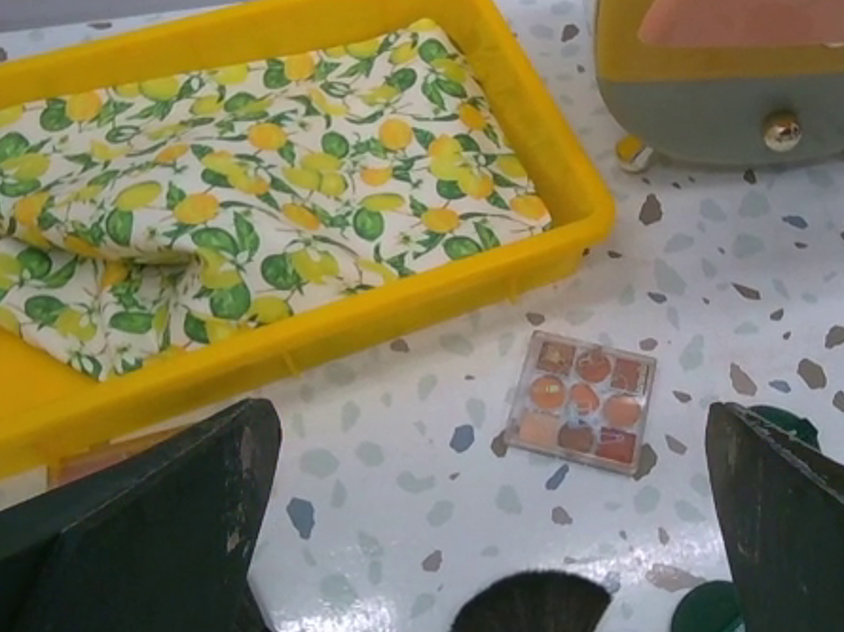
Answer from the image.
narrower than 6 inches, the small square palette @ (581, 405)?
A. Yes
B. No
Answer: A
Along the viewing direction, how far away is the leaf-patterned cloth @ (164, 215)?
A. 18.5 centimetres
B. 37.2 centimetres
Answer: B
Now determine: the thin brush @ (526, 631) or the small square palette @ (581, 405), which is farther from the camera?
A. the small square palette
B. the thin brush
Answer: A
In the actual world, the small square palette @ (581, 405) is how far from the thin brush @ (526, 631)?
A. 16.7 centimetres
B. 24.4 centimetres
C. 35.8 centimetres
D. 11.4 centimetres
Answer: D
